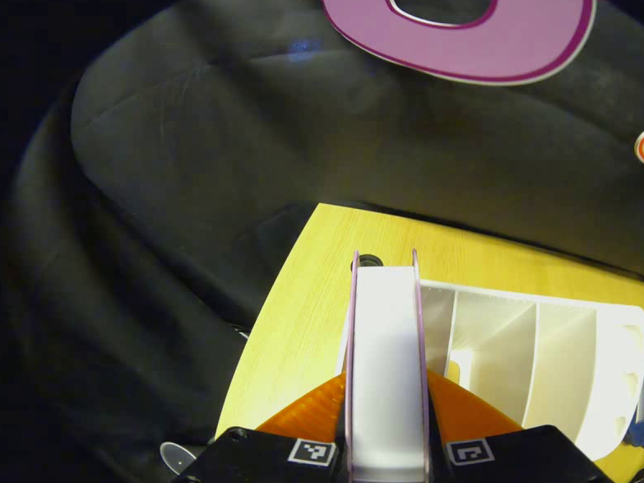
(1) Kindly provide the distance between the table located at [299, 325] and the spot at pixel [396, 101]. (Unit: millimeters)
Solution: about 350 millimeters
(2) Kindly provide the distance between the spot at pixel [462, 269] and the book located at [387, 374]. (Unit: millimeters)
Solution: about 345 millimeters
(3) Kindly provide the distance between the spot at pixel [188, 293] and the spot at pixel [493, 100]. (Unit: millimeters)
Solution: about 622 millimeters
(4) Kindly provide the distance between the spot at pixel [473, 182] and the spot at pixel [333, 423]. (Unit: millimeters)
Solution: about 341 millimeters
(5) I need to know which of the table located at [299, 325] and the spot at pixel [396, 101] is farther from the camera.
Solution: the table located at [299, 325]
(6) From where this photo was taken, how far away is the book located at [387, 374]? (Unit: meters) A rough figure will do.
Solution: about 0.10 meters
